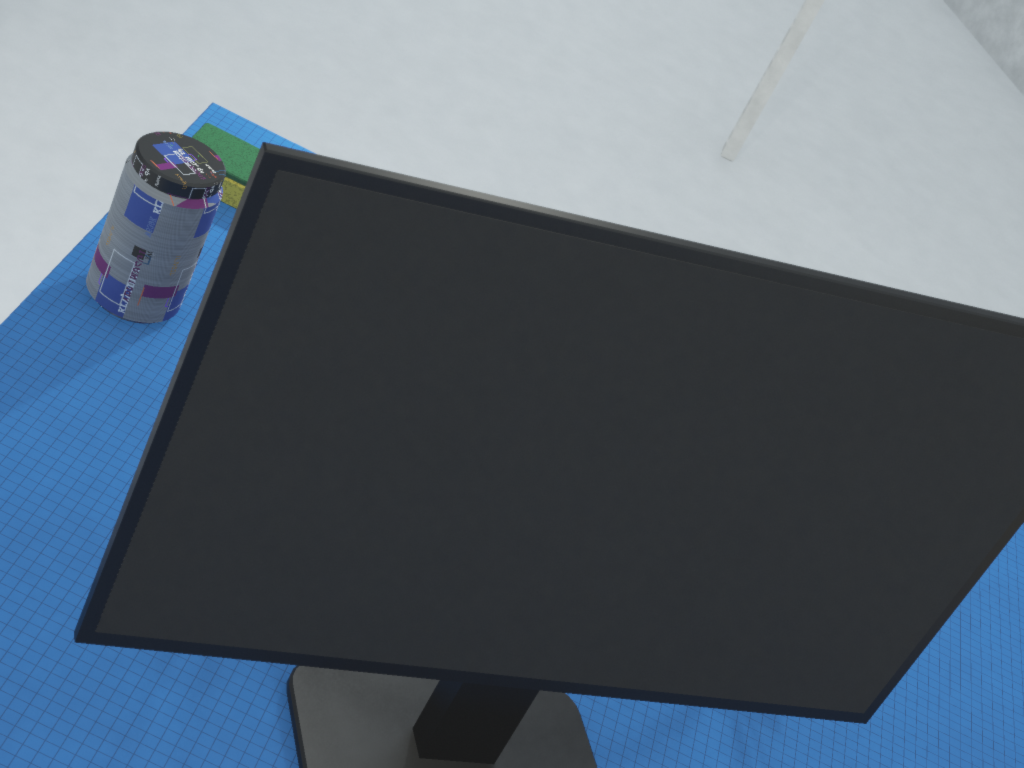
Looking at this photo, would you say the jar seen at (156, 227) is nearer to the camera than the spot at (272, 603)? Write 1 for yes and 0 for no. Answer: 0
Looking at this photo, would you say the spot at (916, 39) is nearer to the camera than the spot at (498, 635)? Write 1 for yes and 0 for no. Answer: 0
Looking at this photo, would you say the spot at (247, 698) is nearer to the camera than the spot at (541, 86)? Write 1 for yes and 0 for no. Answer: 1
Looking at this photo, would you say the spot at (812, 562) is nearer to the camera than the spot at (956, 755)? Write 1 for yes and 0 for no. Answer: 1
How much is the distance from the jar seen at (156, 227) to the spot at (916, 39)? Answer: about 4.26 meters
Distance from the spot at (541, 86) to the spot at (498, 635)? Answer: about 2.98 meters
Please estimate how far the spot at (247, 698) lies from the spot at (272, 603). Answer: about 0.16 meters
